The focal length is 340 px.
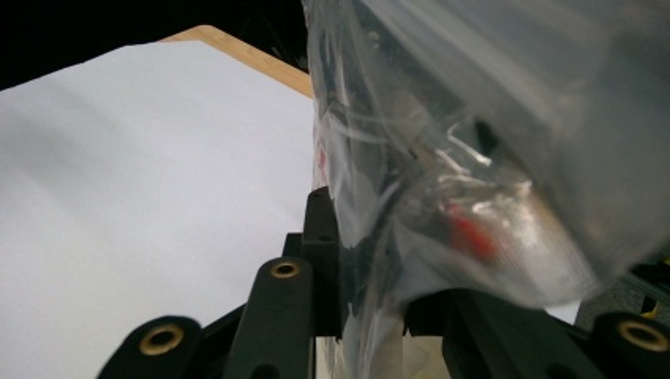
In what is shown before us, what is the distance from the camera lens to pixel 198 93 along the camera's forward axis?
538mm

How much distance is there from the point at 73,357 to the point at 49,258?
11.4 cm

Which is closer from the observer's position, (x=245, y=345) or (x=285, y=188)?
(x=245, y=345)

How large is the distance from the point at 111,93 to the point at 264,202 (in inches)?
12.85

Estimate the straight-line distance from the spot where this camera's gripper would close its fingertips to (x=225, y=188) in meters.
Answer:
0.338

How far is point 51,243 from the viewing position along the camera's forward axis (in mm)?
354

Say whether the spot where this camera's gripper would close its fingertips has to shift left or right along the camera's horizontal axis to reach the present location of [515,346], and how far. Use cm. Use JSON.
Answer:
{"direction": "right", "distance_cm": 1.9}

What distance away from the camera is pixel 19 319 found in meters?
0.305

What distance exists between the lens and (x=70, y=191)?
1.308ft

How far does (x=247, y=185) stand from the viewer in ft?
1.396

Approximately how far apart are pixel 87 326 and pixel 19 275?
0.312 ft

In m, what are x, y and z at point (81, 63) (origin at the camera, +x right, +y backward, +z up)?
(-0.423, -0.569, 0.210)

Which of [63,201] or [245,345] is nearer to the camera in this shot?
[245,345]

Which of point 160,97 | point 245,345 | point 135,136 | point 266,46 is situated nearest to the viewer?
point 245,345

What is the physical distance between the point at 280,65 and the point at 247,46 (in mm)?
96

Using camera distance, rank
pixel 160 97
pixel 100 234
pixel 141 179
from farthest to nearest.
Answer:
1. pixel 160 97
2. pixel 141 179
3. pixel 100 234

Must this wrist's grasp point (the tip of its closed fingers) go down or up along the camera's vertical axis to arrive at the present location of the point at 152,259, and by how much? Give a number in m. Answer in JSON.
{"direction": "down", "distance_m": 0.066}

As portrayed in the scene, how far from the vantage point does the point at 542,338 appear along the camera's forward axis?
0.054 m

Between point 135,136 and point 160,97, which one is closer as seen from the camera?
point 135,136

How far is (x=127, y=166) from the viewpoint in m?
0.430

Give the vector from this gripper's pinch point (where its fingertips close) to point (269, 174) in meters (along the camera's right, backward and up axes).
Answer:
(-0.092, -0.328, 0.026)

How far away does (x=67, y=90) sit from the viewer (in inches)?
20.40

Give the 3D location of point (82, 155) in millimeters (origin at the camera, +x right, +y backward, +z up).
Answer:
(-322, -436, 44)

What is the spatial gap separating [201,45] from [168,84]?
13.7cm

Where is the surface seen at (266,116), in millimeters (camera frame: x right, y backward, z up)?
(-102, -516, 111)

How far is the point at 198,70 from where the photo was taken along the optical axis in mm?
581

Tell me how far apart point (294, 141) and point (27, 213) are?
1.038 feet
